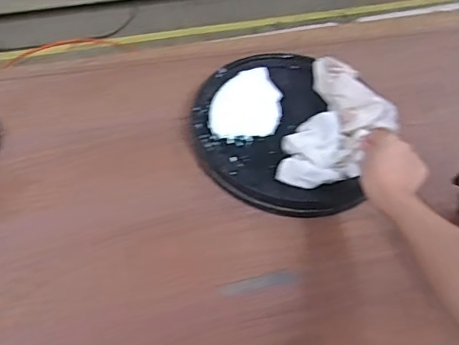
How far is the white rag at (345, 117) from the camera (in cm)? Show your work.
Edges: (350, 65), (300, 187)
Real span: about 20.3 cm
Apparent span = sqrt((350 - 300)^2 + (187 - 65)^2) = 132 px
Focal length: about 470 px
Depth = focal length * real span / apparent span = 470 * 20.3 / 132 = 72.3 cm
